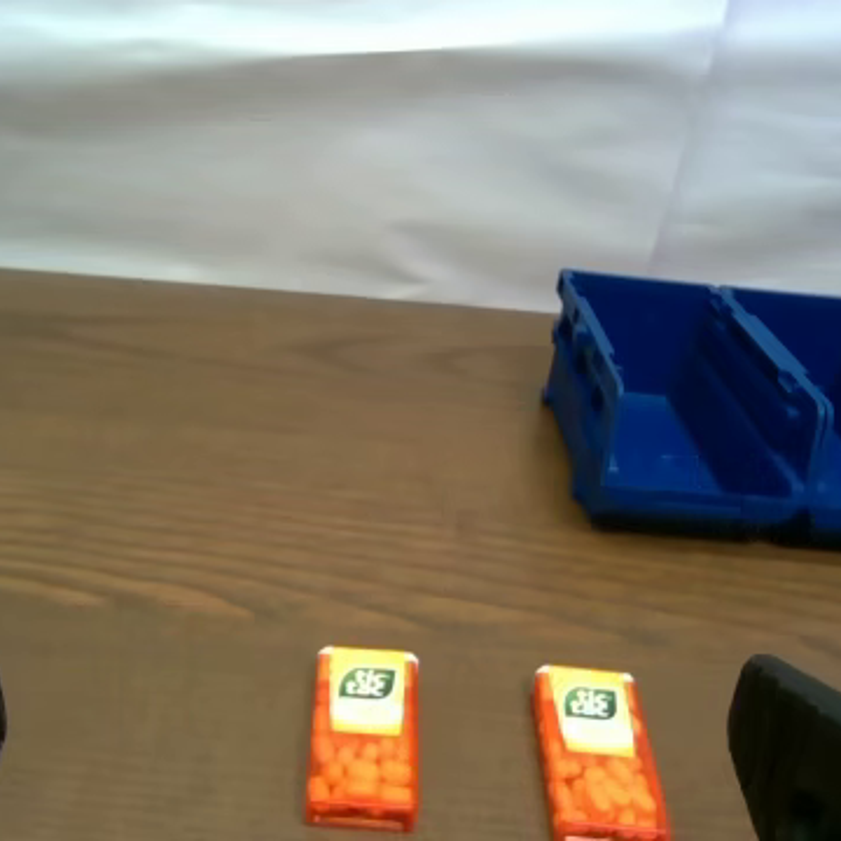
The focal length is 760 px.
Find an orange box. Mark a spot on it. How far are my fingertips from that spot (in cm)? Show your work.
Where the fingertips would meet: at (352, 702), depth ≈ 9.6 cm
Orange box: at (363, 737), depth ≈ 25.9 cm
Ahead = object depth − fingertip depth = 25.9 − 9.6 = 16.3 cm
Right of the fingertips ≈ 0.4 cm
Down from the fingertips ≈ 7.2 cm
Total distance = √(ahead² + right² + down²) = √(16.3² + 0.4² + 7.2²) = 17.8 cm
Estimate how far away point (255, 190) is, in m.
0.565
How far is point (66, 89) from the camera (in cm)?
53.5
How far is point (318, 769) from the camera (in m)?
0.251
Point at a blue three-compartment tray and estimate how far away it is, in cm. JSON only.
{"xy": [690, 372], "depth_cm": 46.6}
